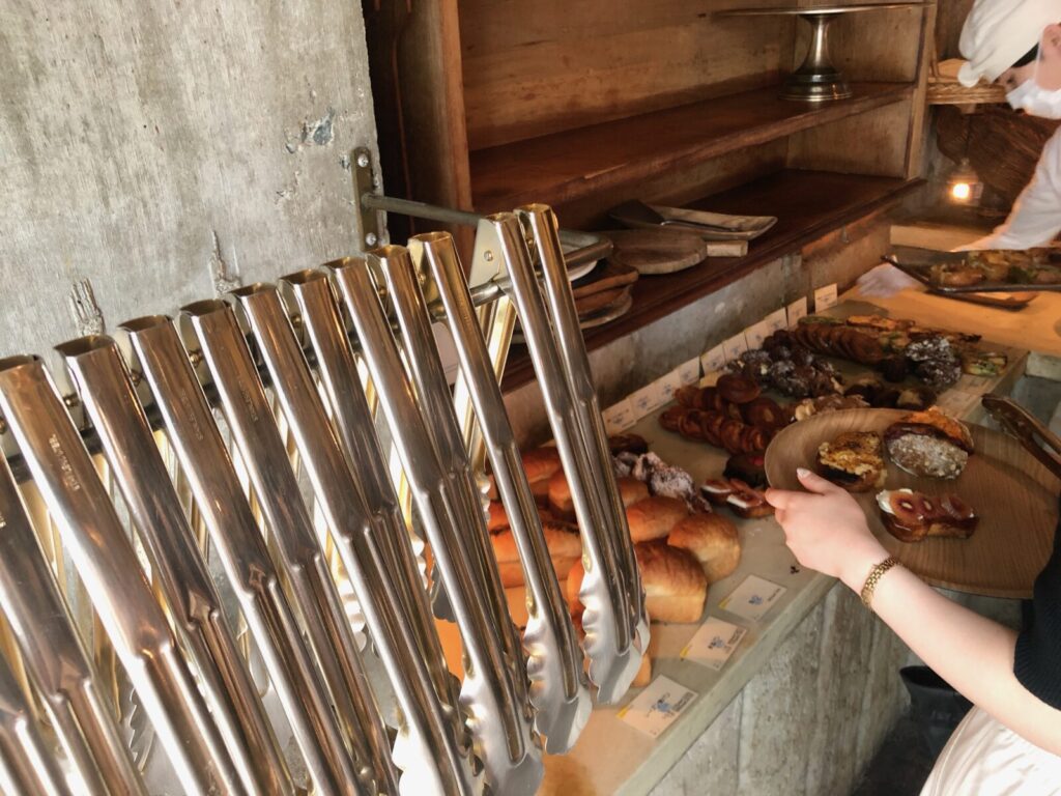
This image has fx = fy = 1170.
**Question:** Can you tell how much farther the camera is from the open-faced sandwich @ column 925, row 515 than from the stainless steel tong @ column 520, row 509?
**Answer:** 17 inches farther.

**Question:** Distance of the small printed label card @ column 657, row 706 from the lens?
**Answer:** Close to 36 inches.

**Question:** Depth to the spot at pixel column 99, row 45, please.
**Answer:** I'd estimate 28 inches.

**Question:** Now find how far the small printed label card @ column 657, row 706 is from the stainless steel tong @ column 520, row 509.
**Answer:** roughly 15 inches

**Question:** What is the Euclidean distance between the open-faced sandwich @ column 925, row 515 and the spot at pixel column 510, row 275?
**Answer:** Roughly 24 inches.

